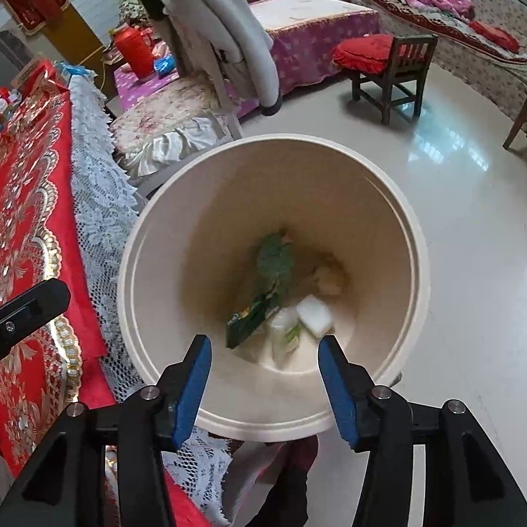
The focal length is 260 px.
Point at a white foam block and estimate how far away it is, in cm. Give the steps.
Location: (313, 312)
Endpoints: (300, 300), (329, 329)
Span in pixels = √((329 − 300)² + (329 − 300)²) = 41 px
True span ≈ 6.2 cm
Depth = focal length × true span / span in pixels = 260 × 6.2 / 41 = 39.3 cm
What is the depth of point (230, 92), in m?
0.621
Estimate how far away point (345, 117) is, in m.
1.087
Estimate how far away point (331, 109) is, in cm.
112.0
